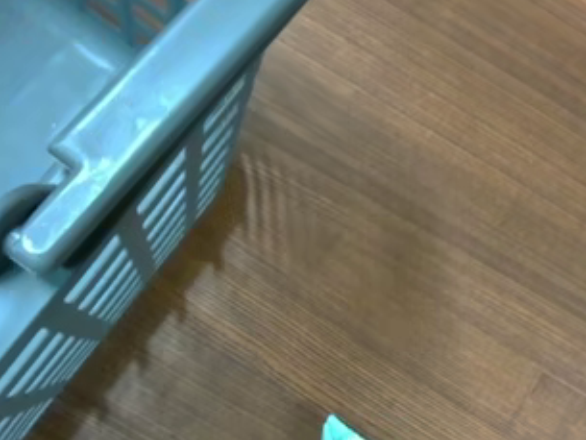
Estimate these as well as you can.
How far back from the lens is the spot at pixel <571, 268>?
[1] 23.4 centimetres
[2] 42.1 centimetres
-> 2
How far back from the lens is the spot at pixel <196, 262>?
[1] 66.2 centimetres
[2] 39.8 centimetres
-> 2
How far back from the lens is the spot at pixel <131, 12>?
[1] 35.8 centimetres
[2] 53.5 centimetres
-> 1
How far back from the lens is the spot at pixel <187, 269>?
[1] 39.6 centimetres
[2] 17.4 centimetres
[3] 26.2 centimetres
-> 1
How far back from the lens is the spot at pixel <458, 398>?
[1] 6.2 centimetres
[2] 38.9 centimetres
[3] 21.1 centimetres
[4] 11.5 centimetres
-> 2
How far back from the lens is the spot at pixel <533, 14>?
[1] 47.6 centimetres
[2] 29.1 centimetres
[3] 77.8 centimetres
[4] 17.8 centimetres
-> 1
